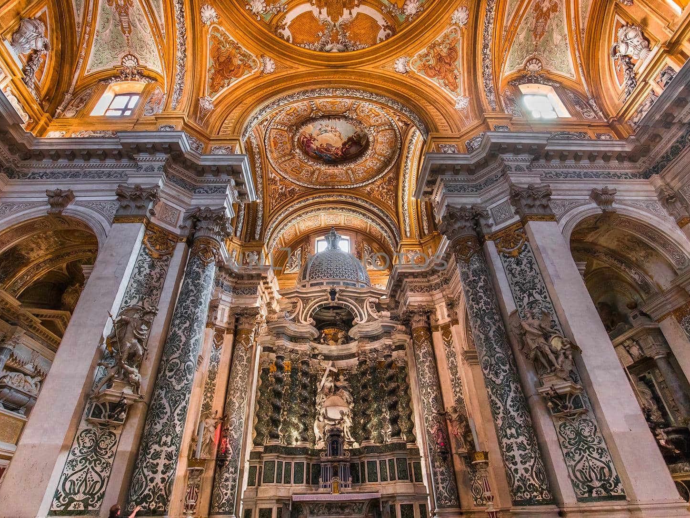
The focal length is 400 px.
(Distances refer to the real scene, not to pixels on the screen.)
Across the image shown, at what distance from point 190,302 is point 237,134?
509cm

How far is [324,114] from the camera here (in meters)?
14.9

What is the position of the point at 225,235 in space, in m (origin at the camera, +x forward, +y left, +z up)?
(9.19, 2.80, 0.56)

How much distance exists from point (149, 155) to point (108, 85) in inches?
166

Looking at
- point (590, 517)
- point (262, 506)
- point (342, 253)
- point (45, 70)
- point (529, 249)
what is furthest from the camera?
point (342, 253)

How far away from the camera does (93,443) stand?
19.6ft

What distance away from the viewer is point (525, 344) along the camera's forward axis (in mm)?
6996

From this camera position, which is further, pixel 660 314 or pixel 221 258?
pixel 221 258

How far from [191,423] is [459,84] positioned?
39.1ft

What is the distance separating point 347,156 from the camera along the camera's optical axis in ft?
54.4

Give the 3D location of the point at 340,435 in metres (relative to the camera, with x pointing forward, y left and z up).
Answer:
(14.40, 0.17, -6.41)

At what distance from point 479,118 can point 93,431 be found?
10821 mm

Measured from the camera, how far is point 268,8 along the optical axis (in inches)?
453

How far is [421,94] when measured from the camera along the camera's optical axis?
1182 cm

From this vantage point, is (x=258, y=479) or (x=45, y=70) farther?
(x=258, y=479)

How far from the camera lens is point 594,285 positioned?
1153 centimetres

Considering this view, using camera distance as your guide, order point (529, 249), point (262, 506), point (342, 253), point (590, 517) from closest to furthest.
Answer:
point (590, 517) → point (529, 249) → point (262, 506) → point (342, 253)

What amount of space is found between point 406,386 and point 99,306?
10.2 meters

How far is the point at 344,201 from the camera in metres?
17.7

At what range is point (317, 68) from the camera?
12154mm

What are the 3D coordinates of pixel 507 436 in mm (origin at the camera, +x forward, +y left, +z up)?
(6657, -2699, -2941)

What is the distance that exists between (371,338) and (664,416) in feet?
29.4
